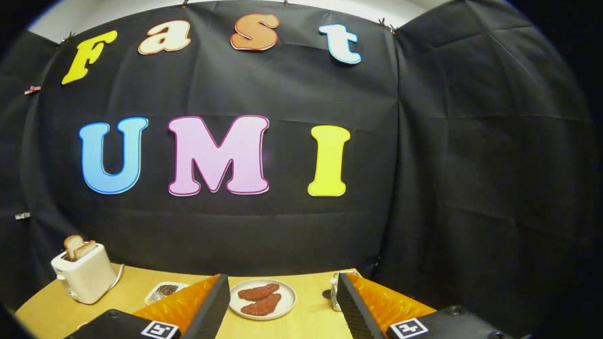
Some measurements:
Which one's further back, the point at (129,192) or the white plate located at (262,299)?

The point at (129,192), I'd say.

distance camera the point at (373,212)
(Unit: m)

The camera is 0.886 meters from the point at (373,212).

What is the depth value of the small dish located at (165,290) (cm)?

The camera is 47.6 centimeters from the small dish located at (165,290).

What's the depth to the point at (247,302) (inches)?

Its depth is about 19.9 inches.

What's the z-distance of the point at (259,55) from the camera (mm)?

Maybe 762 millimeters.

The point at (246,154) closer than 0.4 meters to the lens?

no

